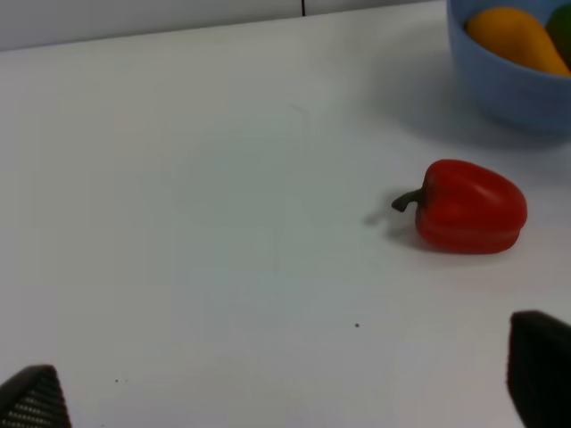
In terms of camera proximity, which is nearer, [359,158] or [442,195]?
[442,195]

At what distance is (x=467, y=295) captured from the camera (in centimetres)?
42.9

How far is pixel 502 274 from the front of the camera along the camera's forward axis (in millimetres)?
440

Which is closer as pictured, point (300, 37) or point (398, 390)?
point (398, 390)

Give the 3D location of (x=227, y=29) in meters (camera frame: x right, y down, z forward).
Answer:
(-0.073, -0.231, 0.695)

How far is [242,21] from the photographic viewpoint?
0.708m

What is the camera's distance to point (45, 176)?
1.767ft

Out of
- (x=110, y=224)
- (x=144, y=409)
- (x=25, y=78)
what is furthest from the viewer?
(x=25, y=78)

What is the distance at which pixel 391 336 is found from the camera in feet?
1.343

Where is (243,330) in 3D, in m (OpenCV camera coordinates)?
(-0.032, 0.092, 0.419)

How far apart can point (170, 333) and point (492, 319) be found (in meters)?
0.246

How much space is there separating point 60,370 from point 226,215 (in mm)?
184

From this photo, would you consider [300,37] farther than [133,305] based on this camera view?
Yes

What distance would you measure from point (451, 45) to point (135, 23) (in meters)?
0.401

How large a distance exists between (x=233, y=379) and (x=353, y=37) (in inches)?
17.71

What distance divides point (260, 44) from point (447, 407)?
47.2cm

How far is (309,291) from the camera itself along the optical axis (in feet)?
1.439

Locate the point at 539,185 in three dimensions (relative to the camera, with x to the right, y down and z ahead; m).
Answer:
(0.233, -0.024, 0.500)

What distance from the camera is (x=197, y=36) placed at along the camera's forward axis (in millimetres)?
689

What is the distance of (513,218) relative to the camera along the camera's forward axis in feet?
1.378

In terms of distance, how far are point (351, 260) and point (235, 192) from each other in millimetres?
132

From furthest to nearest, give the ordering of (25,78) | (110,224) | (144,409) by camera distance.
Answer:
(25,78) → (110,224) → (144,409)

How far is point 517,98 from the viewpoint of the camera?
46.9 cm
